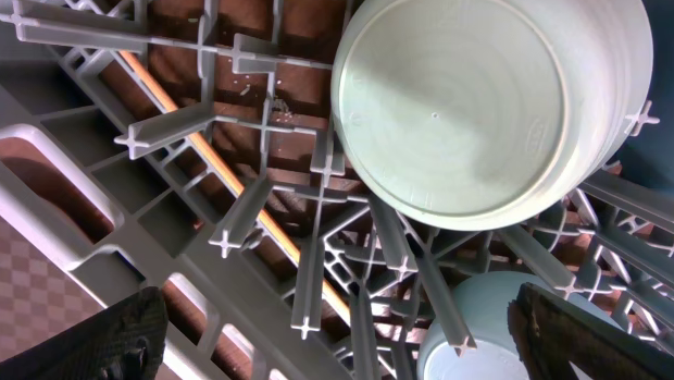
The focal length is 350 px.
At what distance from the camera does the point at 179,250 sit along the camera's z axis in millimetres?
197

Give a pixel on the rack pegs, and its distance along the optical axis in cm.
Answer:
(309,286), 18.2 cm

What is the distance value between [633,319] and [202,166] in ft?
1.08

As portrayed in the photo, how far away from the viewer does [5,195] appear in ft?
0.44

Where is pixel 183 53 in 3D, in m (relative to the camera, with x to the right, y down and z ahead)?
(-0.093, -0.082, 0.209)

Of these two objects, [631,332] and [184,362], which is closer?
[184,362]

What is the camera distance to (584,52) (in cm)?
9.5

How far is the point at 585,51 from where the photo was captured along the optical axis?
0.10m

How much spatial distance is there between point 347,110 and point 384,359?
0.665 ft

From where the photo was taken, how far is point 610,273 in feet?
0.81

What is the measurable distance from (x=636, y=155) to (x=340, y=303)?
18.7 centimetres

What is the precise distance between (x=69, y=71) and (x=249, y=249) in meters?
0.15

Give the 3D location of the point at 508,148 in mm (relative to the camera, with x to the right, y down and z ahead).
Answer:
(55, -13, 115)

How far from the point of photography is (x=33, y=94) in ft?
0.57

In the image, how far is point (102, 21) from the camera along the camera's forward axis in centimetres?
16.1

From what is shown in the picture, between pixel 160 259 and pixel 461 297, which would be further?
pixel 461 297

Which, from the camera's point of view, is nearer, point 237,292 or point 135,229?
point 135,229

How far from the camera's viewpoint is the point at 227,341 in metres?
0.28
